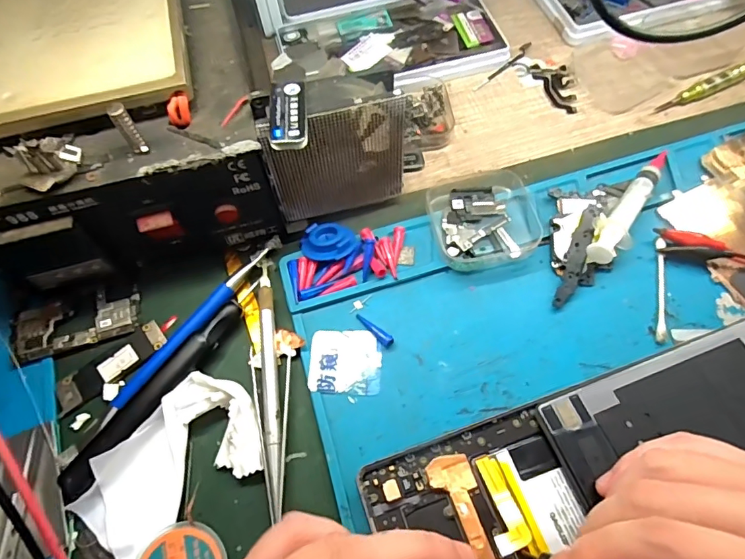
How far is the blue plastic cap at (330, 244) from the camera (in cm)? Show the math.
Edges: (300, 241), (360, 241)
Actual size parallel to the image plane: about 3.7 cm
Size in pixels = 360 - 300 = 60 px
Focal length: about 470 px
Depth = focal length * actual size / size in pixels = 470 * 3.7 / 60 = 29.0 cm
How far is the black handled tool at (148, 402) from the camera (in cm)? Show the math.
Edges: (235, 305), (62, 497)
Actual size parallel to the image plane: about 14.1 cm
Size in pixels = sqrt((235 - 62)^2 + (497 - 305)^2) = 258 px
Depth = focal length * actual size / size in pixels = 470 * 14.1 / 258 = 25.7 cm
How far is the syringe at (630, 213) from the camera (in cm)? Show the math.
Edges: (663, 151), (594, 263)
Actual size parallel to the image plane: about 8.2 cm
Size in pixels = sqrt((663 - 594)^2 + (263 - 151)^2) = 132 px
Depth = focal length * actual size / size in pixels = 470 * 8.2 / 132 = 29.2 cm
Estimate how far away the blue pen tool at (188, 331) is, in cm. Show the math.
Edges: (110, 407), (274, 243)
Actual size parallel to the image plane: about 13.6 cm
Size in pixels = sqrt((274 - 110)^2 + (407 - 243)^2) = 232 px
Depth = focal length * actual size / size in pixels = 470 * 13.6 / 232 = 27.6 cm
